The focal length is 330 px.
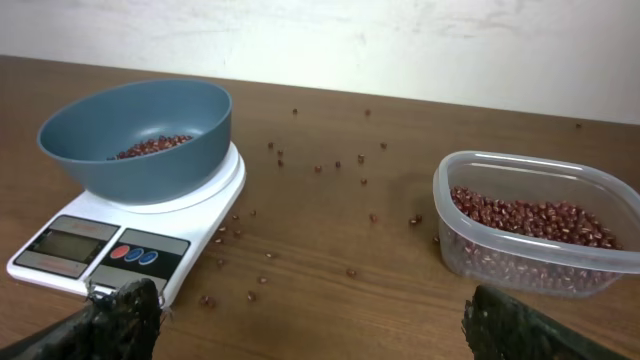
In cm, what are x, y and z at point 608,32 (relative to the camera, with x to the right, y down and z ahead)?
(42.4, -21.4, 46.9)

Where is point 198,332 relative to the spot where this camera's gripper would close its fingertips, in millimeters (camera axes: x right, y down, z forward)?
(-90, 82, 151)

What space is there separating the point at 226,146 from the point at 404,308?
221 millimetres

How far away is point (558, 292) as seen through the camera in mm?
264

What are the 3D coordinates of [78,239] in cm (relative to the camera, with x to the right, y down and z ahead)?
(-21.6, 5.4, 29.1)

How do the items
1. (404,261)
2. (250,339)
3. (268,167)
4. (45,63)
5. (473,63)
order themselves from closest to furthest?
(250,339) < (404,261) < (268,167) < (473,63) < (45,63)

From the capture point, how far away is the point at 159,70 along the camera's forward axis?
2.252 ft

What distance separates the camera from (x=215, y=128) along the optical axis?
288 millimetres

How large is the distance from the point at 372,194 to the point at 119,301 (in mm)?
322

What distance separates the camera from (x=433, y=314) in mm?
261

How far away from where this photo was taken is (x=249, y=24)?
1.919ft

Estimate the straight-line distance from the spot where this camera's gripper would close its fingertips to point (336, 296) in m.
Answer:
0.190

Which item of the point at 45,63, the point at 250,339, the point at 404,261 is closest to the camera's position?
the point at 250,339

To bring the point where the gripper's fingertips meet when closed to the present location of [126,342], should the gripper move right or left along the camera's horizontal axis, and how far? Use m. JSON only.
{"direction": "left", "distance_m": 0.047}

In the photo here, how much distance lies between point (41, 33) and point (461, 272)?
932mm

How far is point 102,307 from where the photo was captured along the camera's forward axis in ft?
0.242

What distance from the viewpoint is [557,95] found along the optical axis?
533 millimetres

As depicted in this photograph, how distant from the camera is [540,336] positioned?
66mm

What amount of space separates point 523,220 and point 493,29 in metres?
0.349

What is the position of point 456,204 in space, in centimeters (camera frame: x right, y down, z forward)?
(12.8, 2.3, 29.8)

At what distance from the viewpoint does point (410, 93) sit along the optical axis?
1.934 feet

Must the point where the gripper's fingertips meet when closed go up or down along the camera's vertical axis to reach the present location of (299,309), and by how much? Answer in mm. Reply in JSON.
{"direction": "down", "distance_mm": 70}

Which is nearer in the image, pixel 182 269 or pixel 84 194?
pixel 182 269

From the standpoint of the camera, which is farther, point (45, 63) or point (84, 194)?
point (45, 63)

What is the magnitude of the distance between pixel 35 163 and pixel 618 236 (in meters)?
0.635

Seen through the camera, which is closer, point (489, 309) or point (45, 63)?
point (489, 309)

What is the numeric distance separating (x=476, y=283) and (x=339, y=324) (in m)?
0.128
